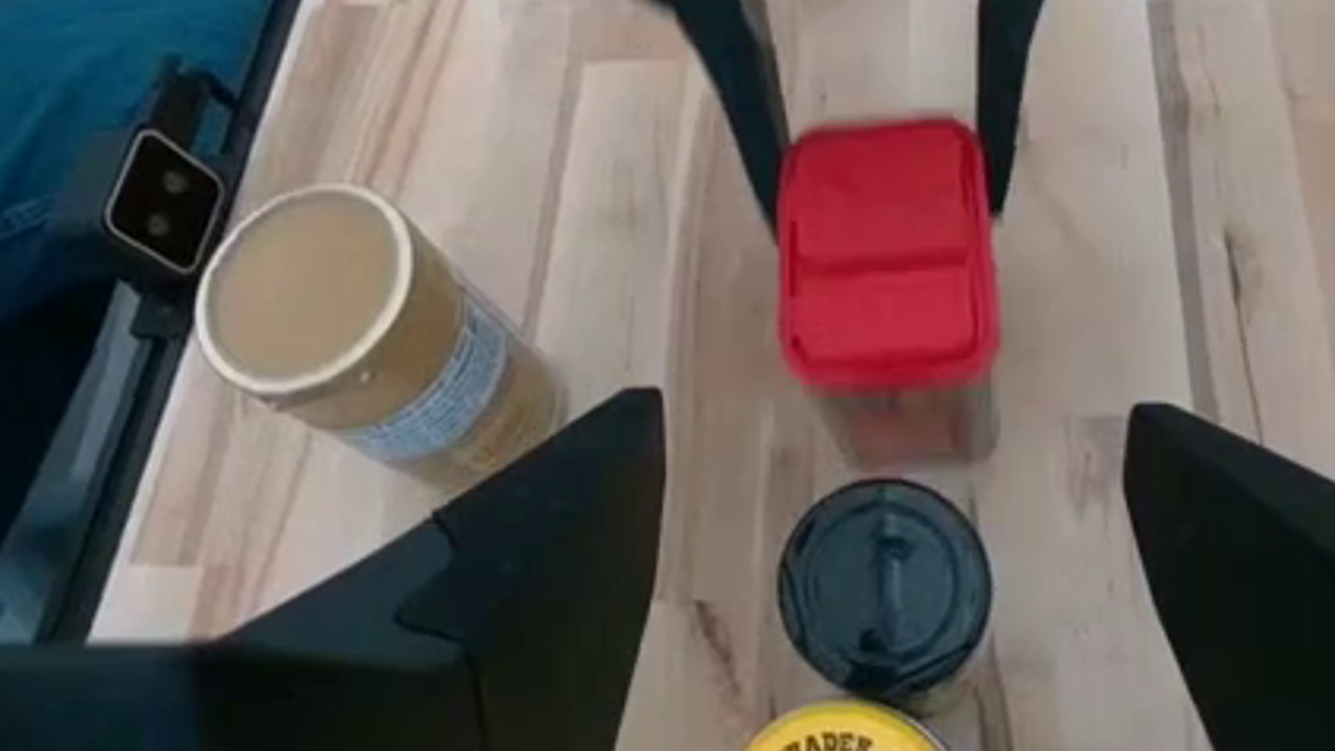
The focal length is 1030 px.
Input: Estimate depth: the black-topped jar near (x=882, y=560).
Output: 21.2 cm
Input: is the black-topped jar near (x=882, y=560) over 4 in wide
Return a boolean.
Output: false
